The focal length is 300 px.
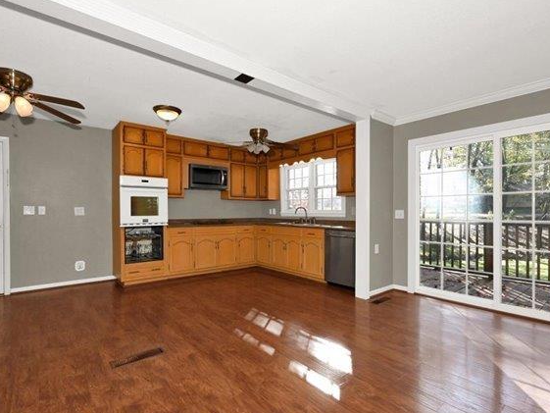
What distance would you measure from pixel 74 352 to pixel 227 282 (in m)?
2.67

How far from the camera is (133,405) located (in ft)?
5.74

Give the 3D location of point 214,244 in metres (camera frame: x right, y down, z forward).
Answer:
(-1.14, 0.71, 5.43)

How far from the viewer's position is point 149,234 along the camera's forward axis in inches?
188

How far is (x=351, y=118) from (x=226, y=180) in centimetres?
286

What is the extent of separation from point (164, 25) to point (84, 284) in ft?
13.6

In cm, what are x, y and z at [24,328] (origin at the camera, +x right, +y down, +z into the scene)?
(-256, 124, 287)

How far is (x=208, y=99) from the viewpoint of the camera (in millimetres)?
3703

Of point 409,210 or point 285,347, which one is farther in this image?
point 409,210

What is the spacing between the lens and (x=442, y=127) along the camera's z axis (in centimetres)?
411

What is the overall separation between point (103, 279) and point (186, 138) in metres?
2.85

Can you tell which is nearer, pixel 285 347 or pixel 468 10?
pixel 468 10

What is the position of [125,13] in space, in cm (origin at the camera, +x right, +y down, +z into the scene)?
(-101, -131, 201)

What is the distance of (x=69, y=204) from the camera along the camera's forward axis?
453 cm

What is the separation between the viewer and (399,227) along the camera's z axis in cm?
451

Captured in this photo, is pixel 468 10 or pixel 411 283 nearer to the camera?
pixel 468 10

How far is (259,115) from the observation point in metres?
4.34

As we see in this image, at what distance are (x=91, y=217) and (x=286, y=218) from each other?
12.2ft

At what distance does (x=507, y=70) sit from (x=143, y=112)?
4.25 m

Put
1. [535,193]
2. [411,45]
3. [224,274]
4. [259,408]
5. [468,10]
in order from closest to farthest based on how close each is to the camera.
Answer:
[259,408]
[468,10]
[411,45]
[535,193]
[224,274]

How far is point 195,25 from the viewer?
2230 mm

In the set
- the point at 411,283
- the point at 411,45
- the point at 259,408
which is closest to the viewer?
the point at 259,408

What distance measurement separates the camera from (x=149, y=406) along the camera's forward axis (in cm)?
175
